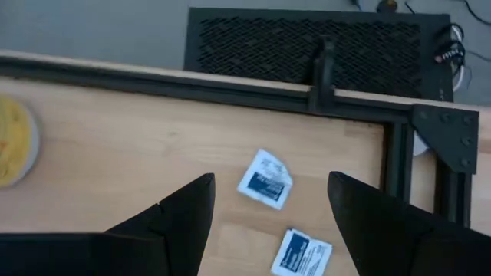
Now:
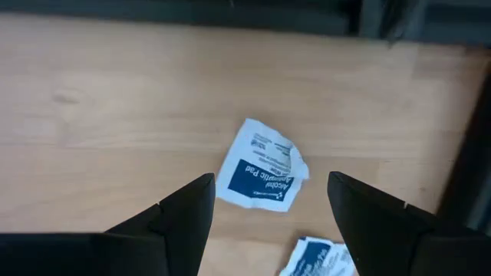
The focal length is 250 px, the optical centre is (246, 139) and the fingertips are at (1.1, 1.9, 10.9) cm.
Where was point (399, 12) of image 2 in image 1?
[324, 102]
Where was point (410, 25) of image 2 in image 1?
[335, 109]
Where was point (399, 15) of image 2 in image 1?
[325, 102]
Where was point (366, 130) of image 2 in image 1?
[322, 162]
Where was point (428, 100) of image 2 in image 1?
[353, 148]
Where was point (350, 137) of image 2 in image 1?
[314, 165]
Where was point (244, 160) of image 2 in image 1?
[257, 172]
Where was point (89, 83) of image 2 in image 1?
[186, 127]
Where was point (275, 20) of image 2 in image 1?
[272, 104]
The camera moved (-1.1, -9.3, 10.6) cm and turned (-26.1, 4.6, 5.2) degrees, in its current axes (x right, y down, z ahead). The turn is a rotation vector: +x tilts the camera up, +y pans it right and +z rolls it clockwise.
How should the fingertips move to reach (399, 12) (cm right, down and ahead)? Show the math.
In image 1: (324, 102)
Lens distortion: small
With the camera's turn undone = (324, 102) rotated by (26.1, -4.6, -5.2) degrees = (306, -38)
Shift in x = 306 − 399 = -93 px
Pixels from centre = 306 − 246 = 60 px
Depth = (focal length × move right − pixels from centre × move ahead) / shift = (250 × (-1.1) − 60 × 10.6) / (-93) = (-275 − 636) / (-93) = -911 / (-93) = 9.8 cm
Right of the camera ≈ 6.1 cm
Down from the camera ≈ -5.1 cm
From the fingertips = (right, down, depth) − fingertips = (6.1, -5.1, 9.8) − (1.1, 1.9, 10.9) = (5.0, -7.0, -1.1) cm
Between the fingers? no
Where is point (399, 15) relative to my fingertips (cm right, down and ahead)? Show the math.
In image 1: (325, 102)
Lens distortion: small
With the camera's turn undone = (325, 102) rotated by (26.1, -4.6, -5.2) degrees = (307, -38)
Shift in x = 307 − 399 = -92 px
Pixels from centre = 307 − 246 = 61 px
Depth = (focal length × move right − pixels from centre × move ahead) / shift = (250 × (-1.1) − 61 × 10.6) / (-92) = (-275 − 646.6) / (-92) = -921.6 / (-92) = 10.0 cm
Right of the camera = (x − centre x) × depth / focal length = (399 − 246) × 10.0 / 250 = 6.1 cm
Down from the camera = (y − centre y) × depth / focal length = (15 − 139) × 10.0 / 250 = -5.0 cm
From the fingertips = (right, down, depth) − fingertips = (6.1, -5.0, 10.0) − (1.1, 1.9, 10.9) = (5.0, -6.9, -0.9) cm
Between the fingers? no
